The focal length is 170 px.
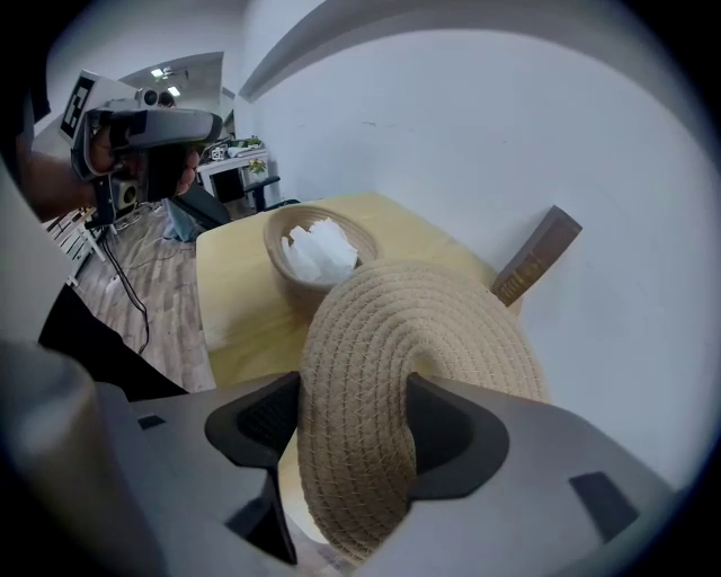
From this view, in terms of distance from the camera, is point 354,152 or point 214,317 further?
point 354,152

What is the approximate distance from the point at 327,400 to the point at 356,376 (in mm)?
21

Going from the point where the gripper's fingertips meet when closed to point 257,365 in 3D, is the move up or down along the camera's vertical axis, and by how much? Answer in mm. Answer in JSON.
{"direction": "down", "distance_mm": 38}

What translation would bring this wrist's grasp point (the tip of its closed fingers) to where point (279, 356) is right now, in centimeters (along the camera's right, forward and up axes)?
(-9.1, 8.8, -2.9)

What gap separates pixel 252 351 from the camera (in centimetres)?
19.3

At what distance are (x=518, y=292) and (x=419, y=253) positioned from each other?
22.1 cm

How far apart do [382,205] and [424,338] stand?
52.6cm

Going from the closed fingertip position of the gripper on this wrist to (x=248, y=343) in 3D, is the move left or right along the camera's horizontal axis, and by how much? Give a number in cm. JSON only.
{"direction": "left", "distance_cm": 13.9}

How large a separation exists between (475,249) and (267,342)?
52.4 centimetres

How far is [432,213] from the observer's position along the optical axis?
1.561ft

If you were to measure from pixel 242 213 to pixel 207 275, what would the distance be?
2.095 meters

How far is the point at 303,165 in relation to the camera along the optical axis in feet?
2.961

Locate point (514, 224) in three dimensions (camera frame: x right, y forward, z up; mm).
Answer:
(368, 309, 157)

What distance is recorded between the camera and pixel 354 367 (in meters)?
0.092

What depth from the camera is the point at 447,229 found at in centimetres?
45.9

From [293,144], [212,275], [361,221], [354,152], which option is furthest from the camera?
[293,144]

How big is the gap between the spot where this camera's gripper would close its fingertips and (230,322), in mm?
207

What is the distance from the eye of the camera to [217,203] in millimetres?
663

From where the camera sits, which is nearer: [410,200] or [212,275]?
[212,275]

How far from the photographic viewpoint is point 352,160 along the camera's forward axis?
0.617 meters

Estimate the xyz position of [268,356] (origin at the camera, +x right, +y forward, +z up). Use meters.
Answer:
(-0.113, 0.192, -0.082)

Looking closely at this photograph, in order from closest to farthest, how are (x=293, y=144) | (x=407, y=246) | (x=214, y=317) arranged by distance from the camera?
1. (x=214, y=317)
2. (x=407, y=246)
3. (x=293, y=144)

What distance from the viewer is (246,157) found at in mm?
969

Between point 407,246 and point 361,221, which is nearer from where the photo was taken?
point 407,246

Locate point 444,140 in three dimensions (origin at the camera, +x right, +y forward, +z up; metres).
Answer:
(0.225, 0.337, 0.398)

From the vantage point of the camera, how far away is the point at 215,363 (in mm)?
172

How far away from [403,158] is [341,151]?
34.3 cm
